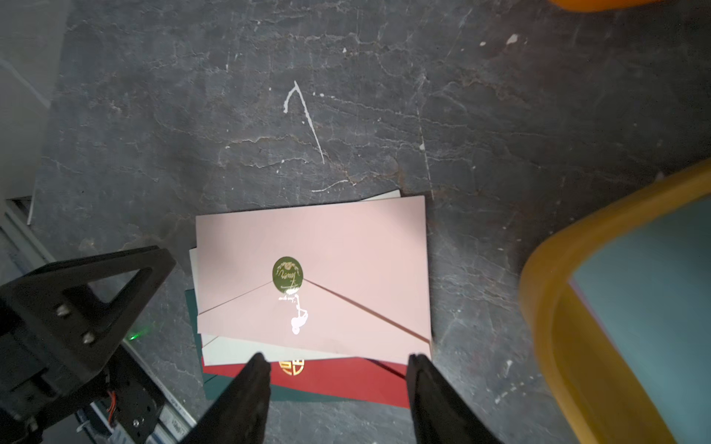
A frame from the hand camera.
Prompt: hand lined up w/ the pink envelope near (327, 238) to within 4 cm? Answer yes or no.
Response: Yes

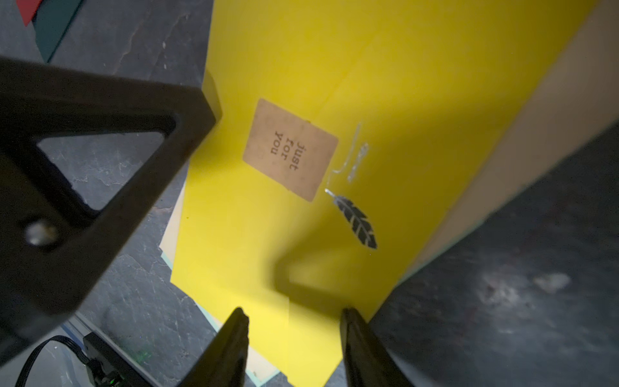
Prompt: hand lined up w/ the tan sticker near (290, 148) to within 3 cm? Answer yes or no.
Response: No

